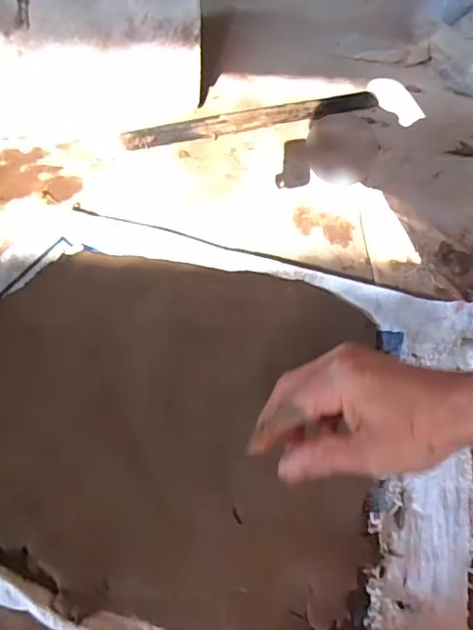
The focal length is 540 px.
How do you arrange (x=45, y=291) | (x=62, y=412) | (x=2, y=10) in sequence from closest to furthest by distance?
(x=62, y=412), (x=45, y=291), (x=2, y=10)

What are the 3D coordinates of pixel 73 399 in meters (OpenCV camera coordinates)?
(-0.147, 0.075, 0.507)

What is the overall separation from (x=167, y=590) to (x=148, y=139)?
2.264ft

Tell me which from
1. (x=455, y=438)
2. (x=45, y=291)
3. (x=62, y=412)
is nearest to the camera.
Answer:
(x=455, y=438)

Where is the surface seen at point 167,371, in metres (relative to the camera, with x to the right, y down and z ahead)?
(-0.067, 0.053, 0.539)

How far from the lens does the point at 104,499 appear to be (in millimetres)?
442

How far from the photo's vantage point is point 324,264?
72.0 centimetres

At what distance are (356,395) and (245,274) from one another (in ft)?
1.123

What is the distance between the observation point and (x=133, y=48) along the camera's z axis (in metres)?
0.898

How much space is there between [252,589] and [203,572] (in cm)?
3.7

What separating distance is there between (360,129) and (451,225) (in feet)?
1.034

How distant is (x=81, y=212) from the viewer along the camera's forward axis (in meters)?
0.715

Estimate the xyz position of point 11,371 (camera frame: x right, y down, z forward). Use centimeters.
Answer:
(-20.9, 5.1, 51.8)

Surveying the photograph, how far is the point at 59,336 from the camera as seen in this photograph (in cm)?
56.0

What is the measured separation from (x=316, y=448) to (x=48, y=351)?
30.0cm

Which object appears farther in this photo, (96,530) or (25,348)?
(25,348)

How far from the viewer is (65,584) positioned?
0.392m

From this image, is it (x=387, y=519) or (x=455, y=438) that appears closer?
(x=455, y=438)

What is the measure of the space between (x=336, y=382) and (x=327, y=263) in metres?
0.392

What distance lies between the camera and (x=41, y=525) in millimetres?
420

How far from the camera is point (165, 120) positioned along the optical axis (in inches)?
40.55

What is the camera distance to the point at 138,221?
2.396 ft
